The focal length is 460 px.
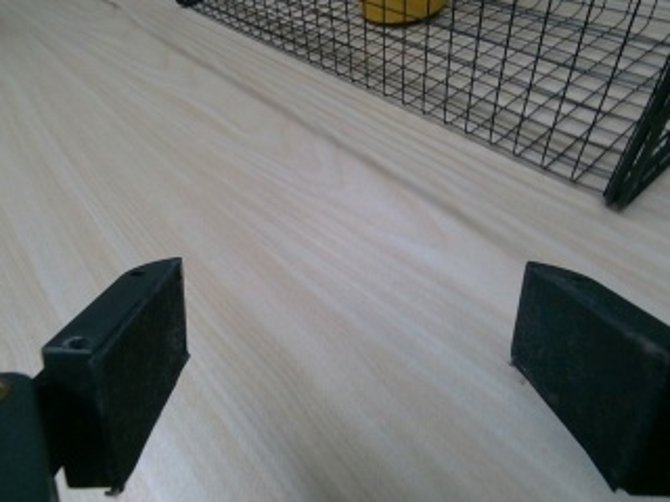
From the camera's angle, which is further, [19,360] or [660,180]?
[660,180]

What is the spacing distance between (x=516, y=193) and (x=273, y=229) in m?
0.103

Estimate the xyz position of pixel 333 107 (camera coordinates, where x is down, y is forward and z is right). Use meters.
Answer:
(-0.079, 0.251, -0.001)

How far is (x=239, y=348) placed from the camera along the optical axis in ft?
0.524

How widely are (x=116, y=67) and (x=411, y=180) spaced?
243 mm

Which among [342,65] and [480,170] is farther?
[342,65]

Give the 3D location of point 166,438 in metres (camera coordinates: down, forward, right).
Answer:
(0.060, 0.141, -0.054)

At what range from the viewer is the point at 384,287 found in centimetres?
17.0

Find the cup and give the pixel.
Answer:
[400, 9]

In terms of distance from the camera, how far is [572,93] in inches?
9.24

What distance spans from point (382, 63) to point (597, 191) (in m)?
0.144

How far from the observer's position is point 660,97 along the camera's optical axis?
0.471 ft

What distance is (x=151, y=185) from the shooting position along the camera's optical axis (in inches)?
8.86

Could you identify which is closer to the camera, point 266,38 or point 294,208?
point 294,208

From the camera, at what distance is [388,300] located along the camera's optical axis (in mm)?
167

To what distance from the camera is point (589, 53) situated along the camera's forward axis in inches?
10.09

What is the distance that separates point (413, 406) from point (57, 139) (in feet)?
0.839

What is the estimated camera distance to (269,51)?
30.3 centimetres
